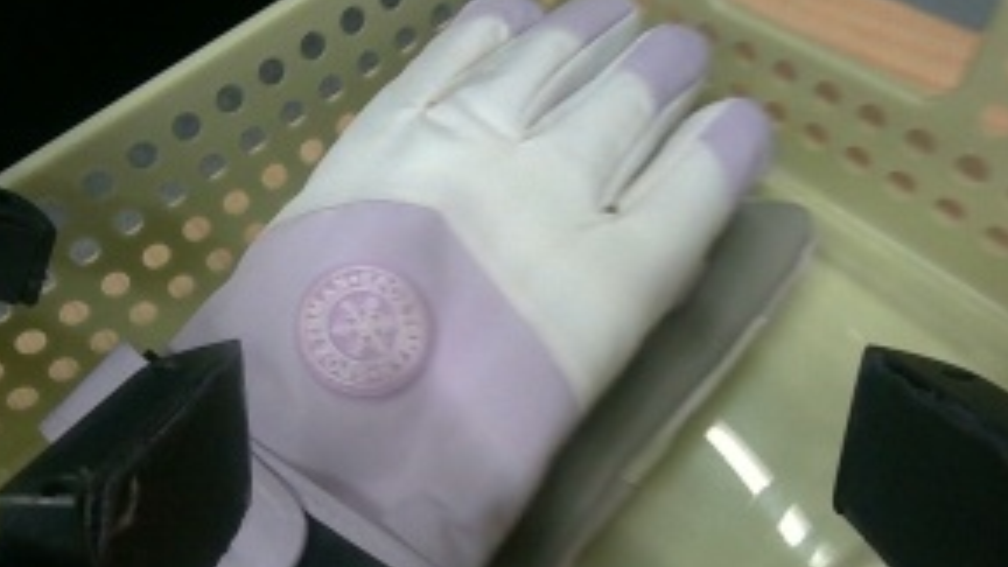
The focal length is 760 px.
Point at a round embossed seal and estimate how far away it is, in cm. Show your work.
Position in the image: (362, 309)
Edges: (299, 330), (428, 330)
Size in pixels = 428 - 299 = 129 px
Actual size ≈ 2.8 cm
Depth = focal length × actual size / size in pixels = 760 × 2.8 / 129 = 16.5 cm
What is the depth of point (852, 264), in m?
0.23
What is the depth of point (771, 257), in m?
0.21
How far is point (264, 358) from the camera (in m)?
0.16
